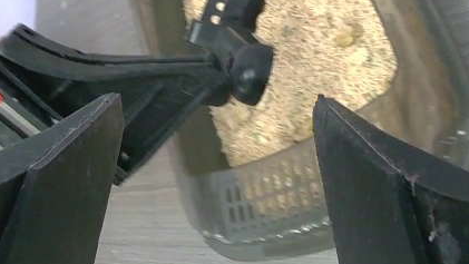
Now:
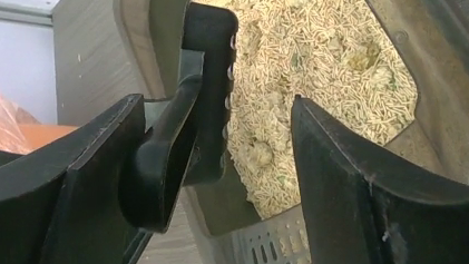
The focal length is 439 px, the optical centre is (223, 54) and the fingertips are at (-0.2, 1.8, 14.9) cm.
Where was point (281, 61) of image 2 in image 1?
[272, 31]
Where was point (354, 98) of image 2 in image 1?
[334, 71]
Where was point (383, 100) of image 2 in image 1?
[359, 75]
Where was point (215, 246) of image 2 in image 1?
[193, 183]
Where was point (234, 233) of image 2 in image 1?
[211, 174]
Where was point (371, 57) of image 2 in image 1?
[354, 36]
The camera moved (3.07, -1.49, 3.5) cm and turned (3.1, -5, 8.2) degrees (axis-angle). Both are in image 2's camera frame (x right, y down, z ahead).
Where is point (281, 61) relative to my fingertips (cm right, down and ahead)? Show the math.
In image 1: (272, 31)
Lens distortion: small
With the camera's turn undone = (272, 31) rotated by (-3.1, 5, -8.2) degrees = (309, 45)
Shift in x = 309 - 281 = 28 px
Pixels from centre = 309 - 223 = 86 px
Depth = (focal length · move right - pixels from centre · move ahead) / shift = (439 · 3.07 - 86 · 3.5) / 28 = (1347.73 - 301) / 28 = 1046.73 / 28 = 37.4 cm
Right of the camera = (x - centre x) · depth / focal length = (281 - 223) · 37.4 / 439 = 4.9 cm
Down from the camera = (y - centre y) · depth / focal length = (61 - 54) · 37.4 / 439 = 0.6 cm
From the fingertips = (right, down, depth) - fingertips = (4.9, 0.6, 37.4) - (-0.2, 1.8, 14.9) = (5.1, -1.2, 22.5) cm
Would closing now pinch that exact spot? no
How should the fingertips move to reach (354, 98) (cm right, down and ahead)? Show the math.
In image 1: (334, 71)
Lens distortion: small
With the camera's turn undone = (334, 71) rotated by (-3.1, 5, -8.2) degrees = (379, 76)
Shift in x = 379 - 354 = 25 px
Pixels from centre = 379 - 223 = 156 px
Depth = (focal length · move right - pixels from centre · move ahead) / shift = (439 · 3.07 - 156 · 3.5) / 25 = (1347.73 - 546) / 25 = 801.73 / 25 = 32.1 cm
Right of the camera = (x - centre x) · depth / focal length = (354 - 223) · 32.1 / 439 = 9.6 cm
Down from the camera = (y - centre y) · depth / focal length = (98 - 54) · 32.1 / 439 = 3.2 cm
From the fingertips = (right, down, depth) - fingertips = (9.6, 3.2, 32.1) - (-0.2, 1.8, 14.9) = (9.8, 1.4, 17.2) cm
Would closing now pinch that exact spot? no
